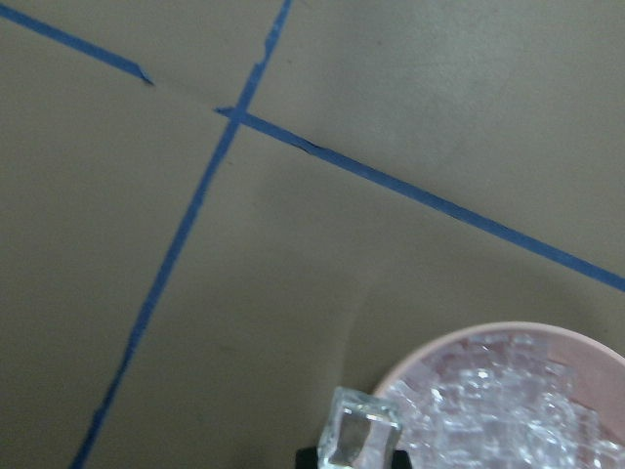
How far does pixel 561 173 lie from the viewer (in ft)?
1.150

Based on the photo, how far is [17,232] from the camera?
0.373m

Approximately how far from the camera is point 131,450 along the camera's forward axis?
0.355m

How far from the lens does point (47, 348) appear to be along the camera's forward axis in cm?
36.5

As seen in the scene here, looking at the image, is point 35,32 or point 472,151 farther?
point 35,32

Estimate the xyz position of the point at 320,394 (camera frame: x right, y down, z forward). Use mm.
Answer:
(5, 125, 349)

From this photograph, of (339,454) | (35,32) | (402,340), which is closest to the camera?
(339,454)

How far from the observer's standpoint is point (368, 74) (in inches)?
14.38

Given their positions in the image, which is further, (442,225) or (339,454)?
(442,225)

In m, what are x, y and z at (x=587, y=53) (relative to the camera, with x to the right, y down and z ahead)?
(0.216, -0.142, 0.356)

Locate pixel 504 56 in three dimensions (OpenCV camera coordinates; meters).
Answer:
(0.152, -0.141, 0.359)

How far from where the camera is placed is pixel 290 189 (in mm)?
362

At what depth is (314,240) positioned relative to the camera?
35.8 cm

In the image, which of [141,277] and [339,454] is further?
[141,277]

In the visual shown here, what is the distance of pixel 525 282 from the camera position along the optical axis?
0.346 metres

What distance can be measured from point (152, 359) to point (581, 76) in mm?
406

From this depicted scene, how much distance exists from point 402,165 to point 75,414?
12.89 inches

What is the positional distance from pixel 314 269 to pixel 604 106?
0.851 feet

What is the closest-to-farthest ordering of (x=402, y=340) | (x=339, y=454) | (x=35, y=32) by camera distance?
(x=339, y=454) → (x=402, y=340) → (x=35, y=32)

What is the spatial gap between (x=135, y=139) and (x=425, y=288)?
264 millimetres

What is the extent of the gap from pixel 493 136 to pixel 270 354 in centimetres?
24.5

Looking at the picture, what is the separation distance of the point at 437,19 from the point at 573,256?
216 millimetres

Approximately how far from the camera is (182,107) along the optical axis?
1.223ft
